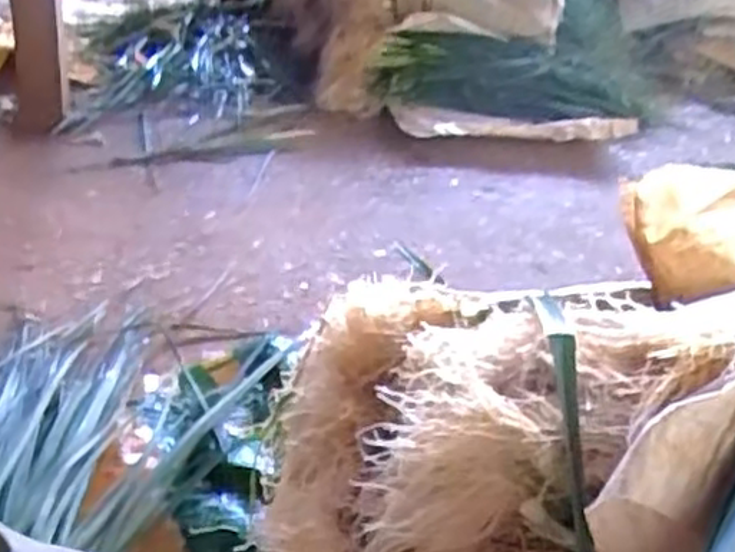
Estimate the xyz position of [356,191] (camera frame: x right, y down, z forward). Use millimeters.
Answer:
(-26, -183, 1964)

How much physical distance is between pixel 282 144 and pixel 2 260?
796 mm

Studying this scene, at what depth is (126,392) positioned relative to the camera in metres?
1.218

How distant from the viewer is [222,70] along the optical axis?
2.708 m

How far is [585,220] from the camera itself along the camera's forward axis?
1.928m

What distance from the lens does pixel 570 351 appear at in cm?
60.1

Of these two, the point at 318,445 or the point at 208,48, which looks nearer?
the point at 318,445

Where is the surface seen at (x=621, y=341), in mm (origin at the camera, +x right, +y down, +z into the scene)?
(167, 44, 621)

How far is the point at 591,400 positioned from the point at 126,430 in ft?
2.454

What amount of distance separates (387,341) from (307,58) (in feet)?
7.286

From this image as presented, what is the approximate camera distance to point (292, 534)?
708 millimetres

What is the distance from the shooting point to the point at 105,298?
56.72 inches

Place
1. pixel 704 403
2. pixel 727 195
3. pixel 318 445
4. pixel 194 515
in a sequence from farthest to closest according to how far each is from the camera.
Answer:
pixel 194 515 → pixel 727 195 → pixel 318 445 → pixel 704 403

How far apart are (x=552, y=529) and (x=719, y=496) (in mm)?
97

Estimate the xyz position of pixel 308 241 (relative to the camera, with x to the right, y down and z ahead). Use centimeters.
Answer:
(-11.2, -6.5, 170.8)

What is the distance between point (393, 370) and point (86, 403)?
63.5 centimetres

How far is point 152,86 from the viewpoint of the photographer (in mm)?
2434

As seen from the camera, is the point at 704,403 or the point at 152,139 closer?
the point at 704,403

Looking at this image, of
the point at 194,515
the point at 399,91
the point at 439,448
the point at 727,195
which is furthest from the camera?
the point at 399,91

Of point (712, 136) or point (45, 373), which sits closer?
point (45, 373)

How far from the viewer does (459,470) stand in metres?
0.580

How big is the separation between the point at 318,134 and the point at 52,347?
3.605 feet

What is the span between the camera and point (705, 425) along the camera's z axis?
1.705 ft
